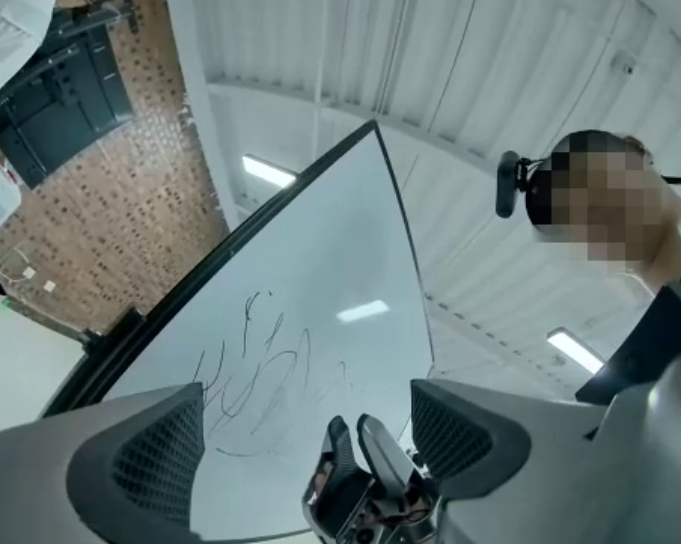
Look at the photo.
Question: Need depth of point (116, 199) from the camera.
Answer: roughly 1.43 metres

Question: depth from camera for the whiteboard at (315, 296)
Answer: roughly 0.38 metres

